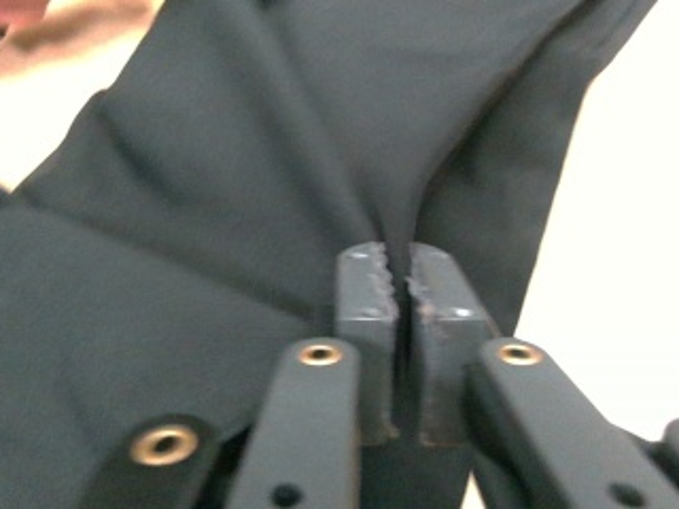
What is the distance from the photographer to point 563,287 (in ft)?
0.412

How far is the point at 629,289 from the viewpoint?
132 millimetres

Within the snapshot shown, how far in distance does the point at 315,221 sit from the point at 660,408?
0.118m

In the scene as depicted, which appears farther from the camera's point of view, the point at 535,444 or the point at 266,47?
the point at 266,47

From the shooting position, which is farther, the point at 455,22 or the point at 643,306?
the point at 455,22

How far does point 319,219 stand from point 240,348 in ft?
0.174

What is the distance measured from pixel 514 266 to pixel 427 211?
39 millimetres

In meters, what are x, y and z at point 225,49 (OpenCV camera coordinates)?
(-0.048, -0.087, 0.197)

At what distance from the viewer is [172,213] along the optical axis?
0.186 metres

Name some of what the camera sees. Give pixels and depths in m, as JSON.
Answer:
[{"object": "black cloth", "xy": [255, 181], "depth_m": 0.178}]

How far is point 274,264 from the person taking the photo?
16.6 centimetres

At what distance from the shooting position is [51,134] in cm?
21.4

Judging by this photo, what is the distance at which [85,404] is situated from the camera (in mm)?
154

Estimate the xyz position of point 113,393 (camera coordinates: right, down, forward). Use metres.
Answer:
(-0.074, 0.045, 0.152)

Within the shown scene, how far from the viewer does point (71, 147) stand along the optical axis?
8.19 inches

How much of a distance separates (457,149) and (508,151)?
0.018 meters

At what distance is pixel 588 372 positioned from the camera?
125 millimetres
